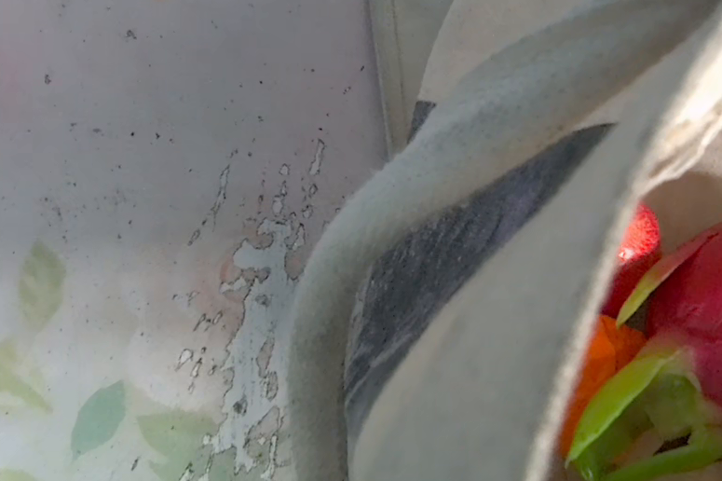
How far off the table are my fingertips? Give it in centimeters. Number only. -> 18.7
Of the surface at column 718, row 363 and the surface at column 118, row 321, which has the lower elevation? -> surface at column 118, row 321
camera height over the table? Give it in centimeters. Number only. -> 28.4
